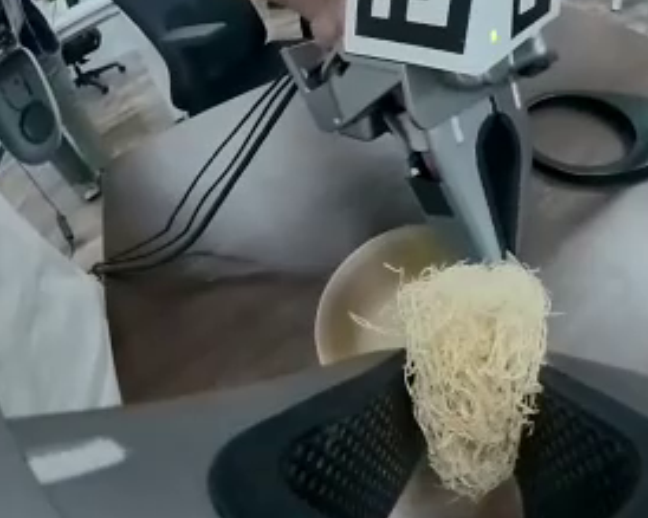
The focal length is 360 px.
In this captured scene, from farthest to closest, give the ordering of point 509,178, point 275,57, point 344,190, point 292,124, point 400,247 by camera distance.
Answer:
point 275,57 → point 292,124 → point 344,190 → point 400,247 → point 509,178

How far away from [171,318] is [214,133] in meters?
0.234

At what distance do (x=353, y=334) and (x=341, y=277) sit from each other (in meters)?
0.033

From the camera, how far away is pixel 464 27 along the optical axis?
0.094 m

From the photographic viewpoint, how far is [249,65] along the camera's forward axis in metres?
1.215

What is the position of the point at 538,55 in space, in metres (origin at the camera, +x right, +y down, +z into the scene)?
(0.093, -0.093, 0.126)

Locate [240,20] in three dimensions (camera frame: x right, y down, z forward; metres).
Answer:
(-0.358, -0.813, 1.168)

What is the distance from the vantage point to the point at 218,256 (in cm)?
32.2

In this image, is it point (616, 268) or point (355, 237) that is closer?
point (616, 268)

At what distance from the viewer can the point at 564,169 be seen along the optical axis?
247 millimetres

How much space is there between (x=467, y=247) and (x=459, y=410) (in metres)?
0.117

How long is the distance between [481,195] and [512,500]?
0.166 meters

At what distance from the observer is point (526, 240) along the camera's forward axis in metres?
0.238

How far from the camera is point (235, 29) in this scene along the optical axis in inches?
45.78

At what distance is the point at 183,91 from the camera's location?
1.122m

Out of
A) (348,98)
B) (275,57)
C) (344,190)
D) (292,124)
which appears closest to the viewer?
(348,98)

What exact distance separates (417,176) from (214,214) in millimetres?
233

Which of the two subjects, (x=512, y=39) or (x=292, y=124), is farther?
(x=292, y=124)

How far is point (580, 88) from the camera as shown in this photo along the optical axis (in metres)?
0.309

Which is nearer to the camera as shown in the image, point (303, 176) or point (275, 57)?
point (303, 176)

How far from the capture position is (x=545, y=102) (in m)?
0.304

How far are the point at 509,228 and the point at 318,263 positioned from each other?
150 mm

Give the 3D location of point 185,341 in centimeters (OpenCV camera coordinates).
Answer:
(-10.3, 6.2, 28.6)
